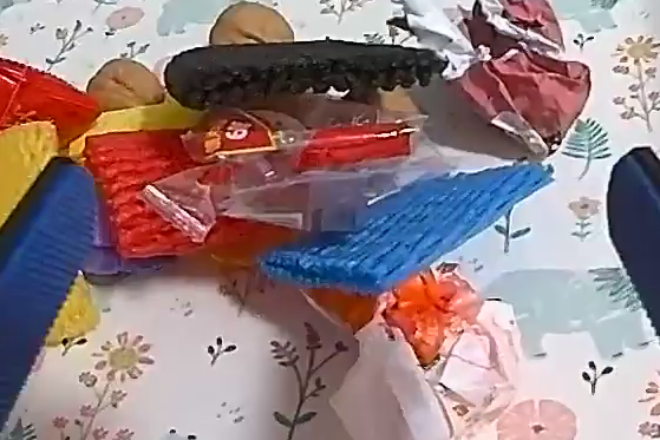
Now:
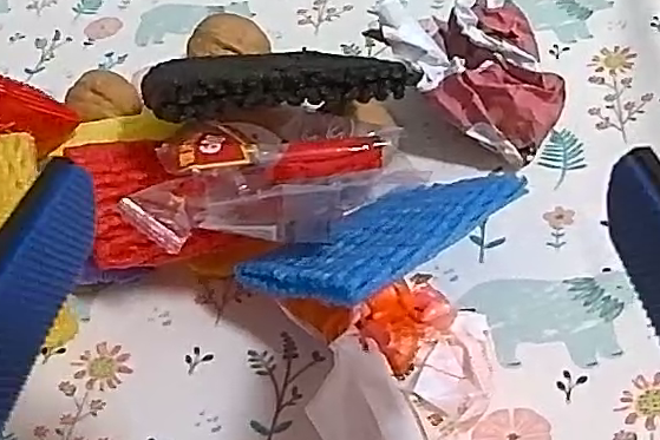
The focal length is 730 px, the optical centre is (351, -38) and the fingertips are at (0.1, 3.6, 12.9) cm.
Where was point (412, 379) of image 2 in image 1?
[438, 369]
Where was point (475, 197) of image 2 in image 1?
[500, 186]
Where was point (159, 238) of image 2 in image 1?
[184, 226]
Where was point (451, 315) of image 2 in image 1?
[477, 305]
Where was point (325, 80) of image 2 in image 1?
[351, 67]
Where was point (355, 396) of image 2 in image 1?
[381, 387]
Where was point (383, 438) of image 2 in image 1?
[408, 429]
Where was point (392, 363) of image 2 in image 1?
[418, 353]
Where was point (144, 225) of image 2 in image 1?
[168, 213]
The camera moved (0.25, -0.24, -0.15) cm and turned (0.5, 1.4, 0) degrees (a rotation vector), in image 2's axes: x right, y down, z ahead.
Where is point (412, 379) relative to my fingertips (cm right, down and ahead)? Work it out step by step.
In image 1: (438, 369)
Lens distortion: too large to triangulate
Depth by eye ≈ 16.7 cm
Right of the camera ≈ 1.6 cm
Down from the camera ≈ 10.9 cm
From the fingertips = (right, down, depth) - fingertips = (1.6, 10.9, 16.7) - (0.1, 3.6, 12.9) = (1.5, 7.3, 3.8) cm
Would the fingertips close on that exact spot? no
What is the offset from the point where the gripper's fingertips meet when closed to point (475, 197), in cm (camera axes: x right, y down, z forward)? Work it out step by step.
In image 1: (500, 186)
Lens distortion: small
With the camera's turn undone = (500, 186) rotated by (-0.5, -1.4, 0) degrees = (482, 192)
Disparity in x = 482 - 475 = 7 px, too small to triangulate
Depth by eye ≈ 22.7 cm
Right of the camera ≈ 4.0 cm
Down from the camera ≈ 7.7 cm
From the fingertips = (right, down, depth) - fingertips = (4.0, 7.7, 22.7) - (0.1, 3.6, 12.9) = (3.9, 4.1, 9.8) cm
Would the fingertips close on that exact spot? no
